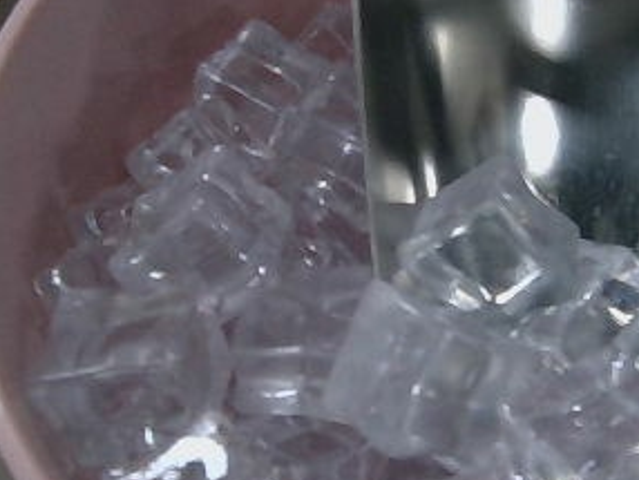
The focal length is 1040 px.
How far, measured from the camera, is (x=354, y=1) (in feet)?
0.701

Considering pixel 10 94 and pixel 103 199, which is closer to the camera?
pixel 10 94

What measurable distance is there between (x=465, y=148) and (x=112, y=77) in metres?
0.071

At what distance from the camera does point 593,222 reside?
0.642 ft

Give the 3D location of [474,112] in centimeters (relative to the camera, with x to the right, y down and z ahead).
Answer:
(3.1, -2.5, 20.6)

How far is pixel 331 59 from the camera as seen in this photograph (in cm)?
23.2

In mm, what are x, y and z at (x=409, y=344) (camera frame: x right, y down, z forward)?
(16, 18, 181)

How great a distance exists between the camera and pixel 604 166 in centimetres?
19.9

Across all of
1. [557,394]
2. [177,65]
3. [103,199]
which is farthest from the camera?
[177,65]

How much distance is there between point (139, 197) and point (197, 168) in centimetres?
1.3

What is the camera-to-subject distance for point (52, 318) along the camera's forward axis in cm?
18.2

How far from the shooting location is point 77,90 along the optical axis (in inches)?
7.86

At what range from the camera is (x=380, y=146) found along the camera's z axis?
0.207 metres

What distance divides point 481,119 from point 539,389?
0.190ft

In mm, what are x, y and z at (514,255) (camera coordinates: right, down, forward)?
(35, 3, 185)

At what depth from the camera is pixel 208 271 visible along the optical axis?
0.195 m

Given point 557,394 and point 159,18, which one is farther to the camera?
point 159,18

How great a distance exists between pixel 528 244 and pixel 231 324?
0.056 metres

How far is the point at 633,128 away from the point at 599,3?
0.026m

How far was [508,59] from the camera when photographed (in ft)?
0.680

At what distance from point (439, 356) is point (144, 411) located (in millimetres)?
51

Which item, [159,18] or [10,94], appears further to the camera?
[159,18]

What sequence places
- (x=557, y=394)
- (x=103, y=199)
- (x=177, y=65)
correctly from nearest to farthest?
1. (x=557, y=394)
2. (x=103, y=199)
3. (x=177, y=65)
